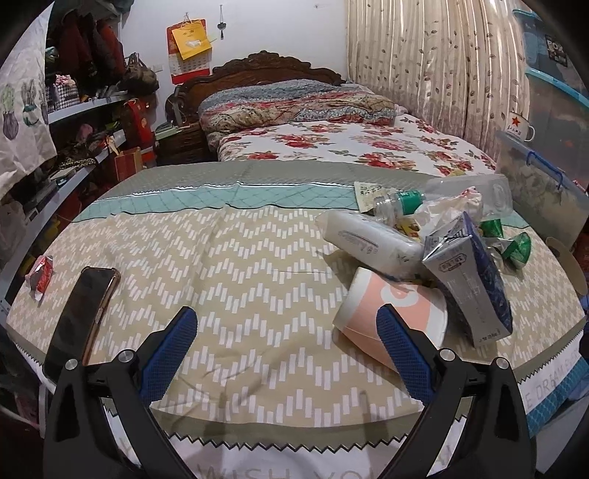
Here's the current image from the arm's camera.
(1) distance the spot at <384, 406> and the spot at <145, 127>
Give it in cm. Number only.
Solution: 220.3
(2) i need the depth for the spot at <393, 416>
Give it in cm. Number only.
Solution: 12.5
(3) What's the 3D distance the spot at <393, 416> to the spot at <447, 240> in cm? Number only.
Solution: 14.2
(4) Which object lies further away from the lens, the spot at <144, 249> or the spot at <384, 406>?
Solution: spot at <144, 249>
